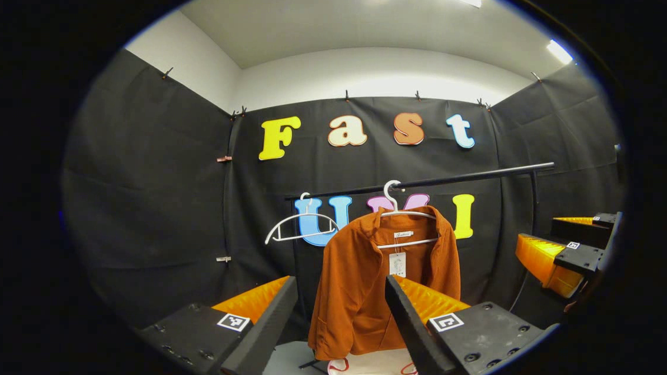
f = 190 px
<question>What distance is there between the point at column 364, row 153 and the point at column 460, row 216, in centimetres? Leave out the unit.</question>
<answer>72.6</answer>
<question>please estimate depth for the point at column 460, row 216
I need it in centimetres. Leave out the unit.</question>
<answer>91.3</answer>
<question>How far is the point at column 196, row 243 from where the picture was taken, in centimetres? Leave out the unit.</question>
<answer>81.5</answer>
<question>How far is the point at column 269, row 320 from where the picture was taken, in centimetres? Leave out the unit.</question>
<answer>7.6</answer>
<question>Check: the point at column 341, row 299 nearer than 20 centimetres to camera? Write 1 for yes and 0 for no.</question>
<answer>0</answer>
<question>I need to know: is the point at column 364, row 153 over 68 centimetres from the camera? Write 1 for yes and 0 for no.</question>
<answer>1</answer>
